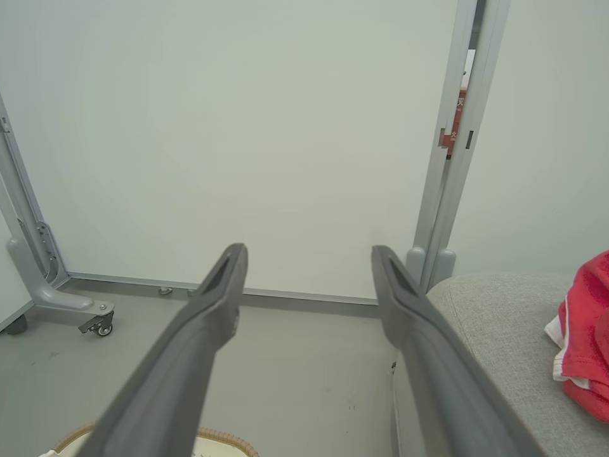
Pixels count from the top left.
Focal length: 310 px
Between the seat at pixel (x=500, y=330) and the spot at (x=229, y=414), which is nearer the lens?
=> the seat at pixel (x=500, y=330)
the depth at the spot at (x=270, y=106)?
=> The depth is 616 millimetres.
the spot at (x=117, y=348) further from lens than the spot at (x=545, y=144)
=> yes
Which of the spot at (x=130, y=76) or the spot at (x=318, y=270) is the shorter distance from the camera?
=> The spot at (x=130, y=76) is the nearer one.
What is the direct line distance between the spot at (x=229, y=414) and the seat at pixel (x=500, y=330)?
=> Roughly 503 millimetres.
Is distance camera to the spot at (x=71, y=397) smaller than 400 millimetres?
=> no
